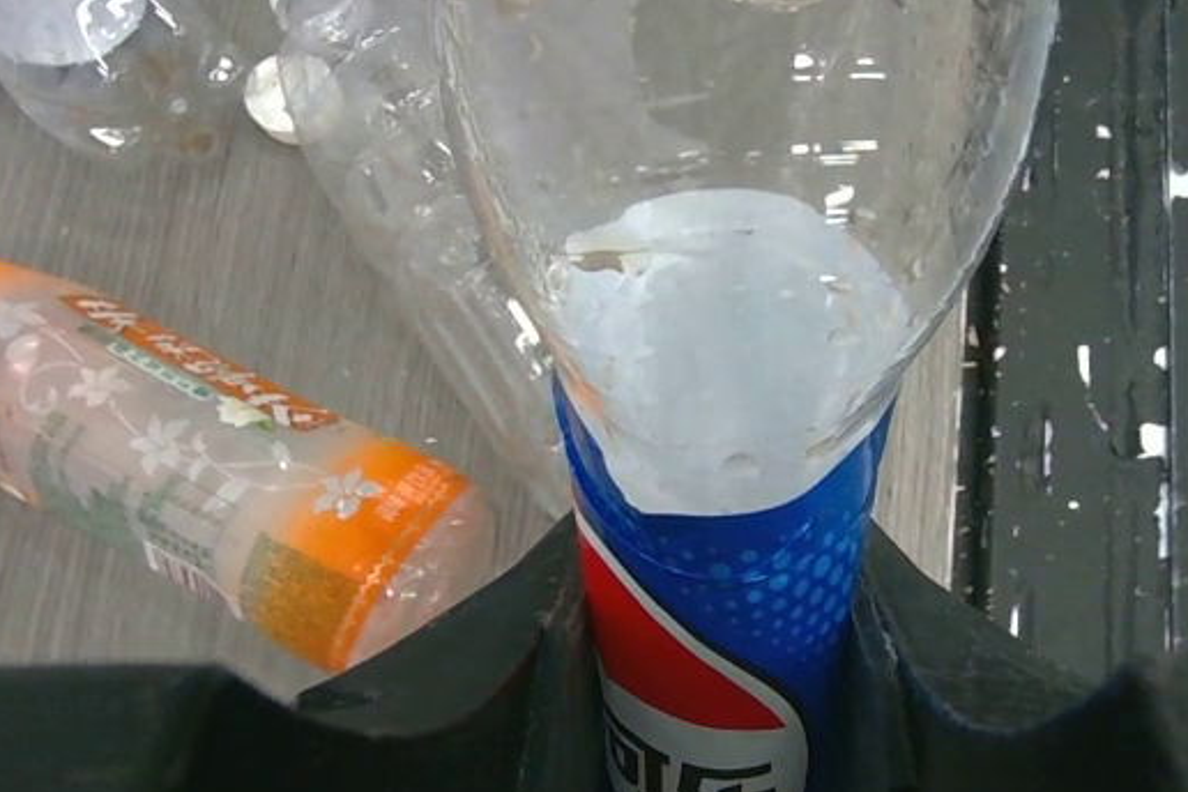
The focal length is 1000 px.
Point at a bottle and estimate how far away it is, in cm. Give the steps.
Pixel: (282, 509)
Endpoints: (82, 527), (178, 333)
Size in pixels = √((178 - 82)² + (527 - 333)²) = 216 px
Physical size ≈ 5.9 cm
Depth = focal length · physical size / size in pixels = 1000 · 5.9 / 216 = 27.3 cm
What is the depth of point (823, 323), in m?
0.079
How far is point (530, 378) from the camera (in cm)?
27.5
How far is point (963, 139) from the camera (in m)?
0.081
